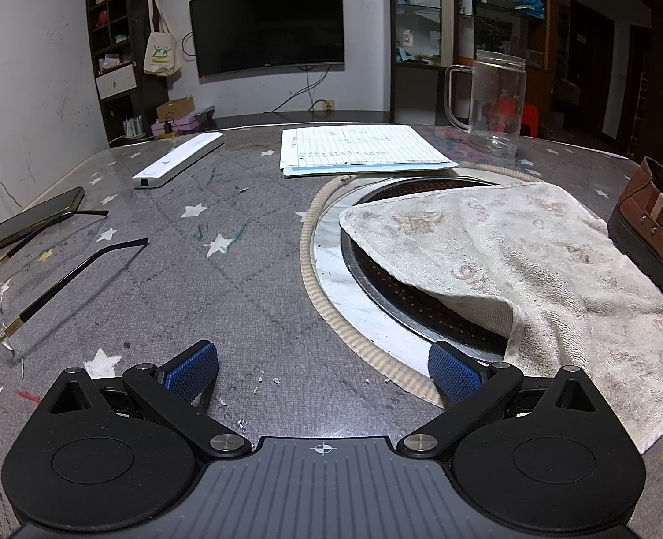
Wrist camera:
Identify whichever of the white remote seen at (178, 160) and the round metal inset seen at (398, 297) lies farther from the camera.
the white remote

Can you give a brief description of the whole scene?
A black two-fingered gripper with blue pads reaches over a grey, star-patterned table with a round inset partly covered by a pale cloth. Around it are a stack of paper, a clear mug with a handle, a white elongated object, a pair of glasses and part of a brown shoe. Behind the table are a wall-mounted screen, dark shelves and a glass-fronted cabinet.

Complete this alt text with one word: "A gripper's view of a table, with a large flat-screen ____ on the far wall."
Television

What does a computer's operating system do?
It manages the computer's hardware and lets other programs run on it.

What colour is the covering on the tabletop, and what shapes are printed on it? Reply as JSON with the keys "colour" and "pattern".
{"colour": "grey", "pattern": "stars"}

